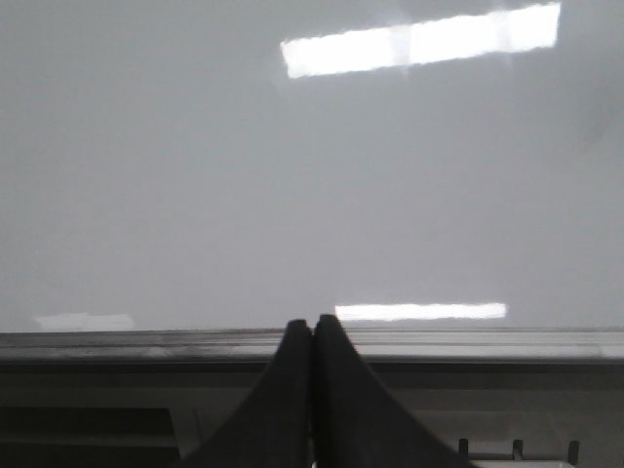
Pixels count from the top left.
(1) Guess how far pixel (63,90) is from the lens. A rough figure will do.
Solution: 380 millimetres
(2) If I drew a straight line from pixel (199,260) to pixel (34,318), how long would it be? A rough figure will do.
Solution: 130 millimetres
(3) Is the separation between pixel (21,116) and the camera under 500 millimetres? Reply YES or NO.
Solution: YES
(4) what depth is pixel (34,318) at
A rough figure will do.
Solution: 351 millimetres
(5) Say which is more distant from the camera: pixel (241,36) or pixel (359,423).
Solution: pixel (241,36)
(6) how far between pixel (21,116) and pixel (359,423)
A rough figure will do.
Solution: 414 millimetres
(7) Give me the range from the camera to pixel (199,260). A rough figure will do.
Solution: 338 millimetres
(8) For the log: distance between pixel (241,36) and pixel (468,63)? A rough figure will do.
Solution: 164 millimetres
